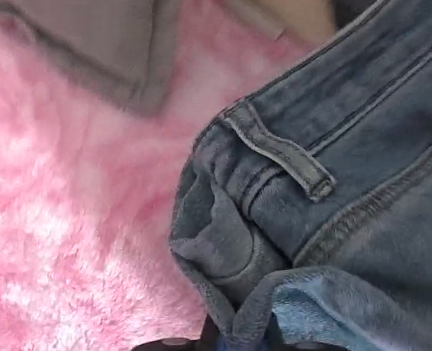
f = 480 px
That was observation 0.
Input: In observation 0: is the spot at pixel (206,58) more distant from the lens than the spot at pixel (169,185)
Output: yes
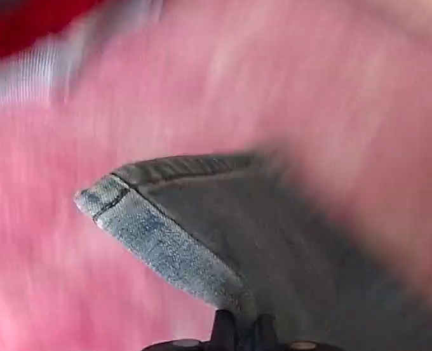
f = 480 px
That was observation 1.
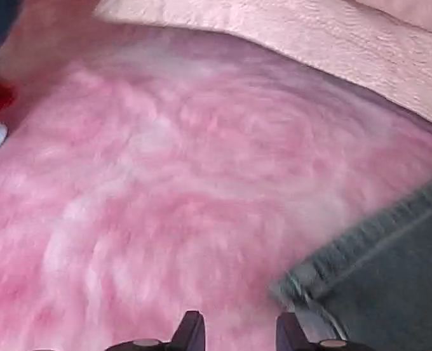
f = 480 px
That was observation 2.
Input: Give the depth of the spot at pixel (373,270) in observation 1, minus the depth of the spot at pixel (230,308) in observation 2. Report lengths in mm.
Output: 86
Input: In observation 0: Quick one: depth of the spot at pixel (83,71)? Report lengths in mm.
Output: 272
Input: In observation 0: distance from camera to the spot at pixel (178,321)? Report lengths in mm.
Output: 221
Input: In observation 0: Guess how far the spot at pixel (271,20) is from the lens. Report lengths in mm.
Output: 355
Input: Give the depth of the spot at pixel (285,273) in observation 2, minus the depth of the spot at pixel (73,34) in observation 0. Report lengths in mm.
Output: -69
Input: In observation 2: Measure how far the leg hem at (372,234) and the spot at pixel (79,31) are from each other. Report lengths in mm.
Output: 262
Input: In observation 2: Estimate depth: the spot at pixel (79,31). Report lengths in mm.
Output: 348
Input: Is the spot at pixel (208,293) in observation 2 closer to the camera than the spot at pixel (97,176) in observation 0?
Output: yes
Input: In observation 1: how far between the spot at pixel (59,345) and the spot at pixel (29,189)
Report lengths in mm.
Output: 97
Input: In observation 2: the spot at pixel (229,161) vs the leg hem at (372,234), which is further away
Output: spot at pixel (229,161)
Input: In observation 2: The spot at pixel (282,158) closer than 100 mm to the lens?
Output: no
